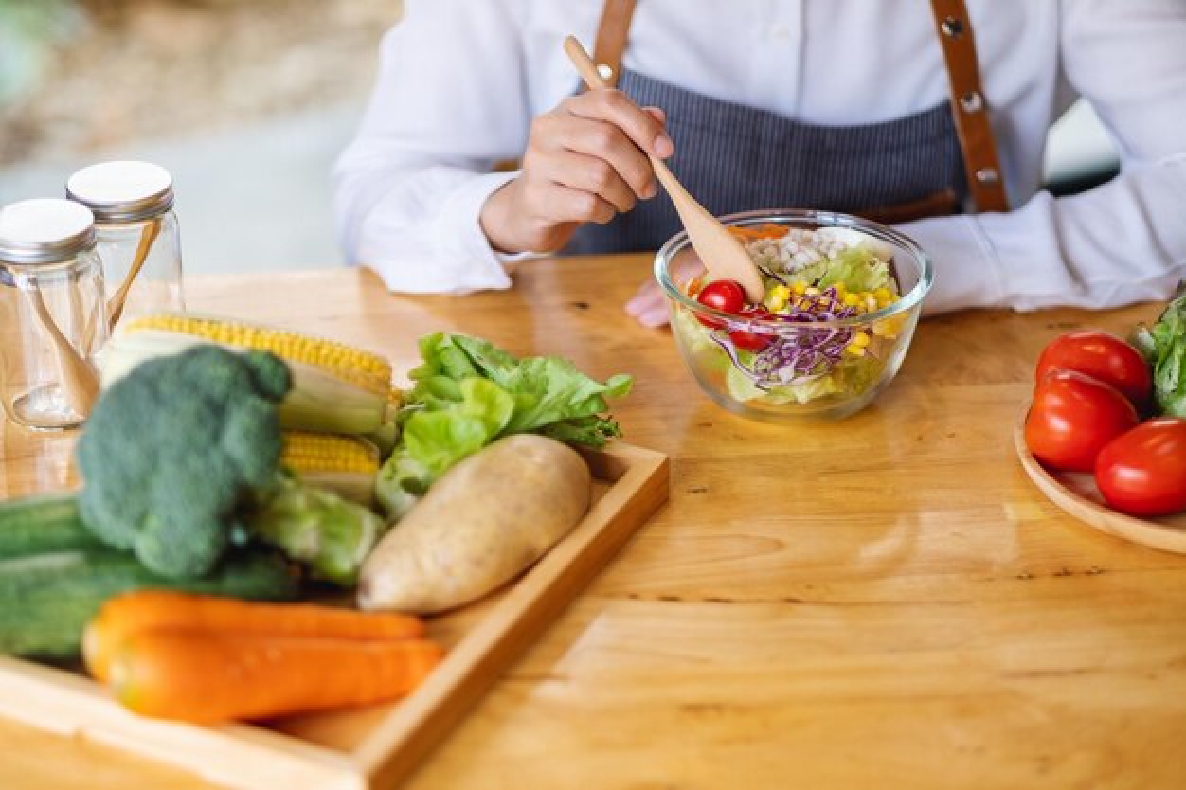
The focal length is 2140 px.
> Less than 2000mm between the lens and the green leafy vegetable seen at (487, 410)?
Yes.
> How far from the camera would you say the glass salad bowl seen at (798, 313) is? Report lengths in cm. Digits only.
136.4
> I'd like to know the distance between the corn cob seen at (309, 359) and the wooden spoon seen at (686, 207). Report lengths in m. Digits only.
0.296
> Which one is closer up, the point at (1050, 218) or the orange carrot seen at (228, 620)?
orange carrot seen at (228, 620)
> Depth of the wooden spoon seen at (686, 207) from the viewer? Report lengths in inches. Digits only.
54.8
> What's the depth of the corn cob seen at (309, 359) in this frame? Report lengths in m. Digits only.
1.227
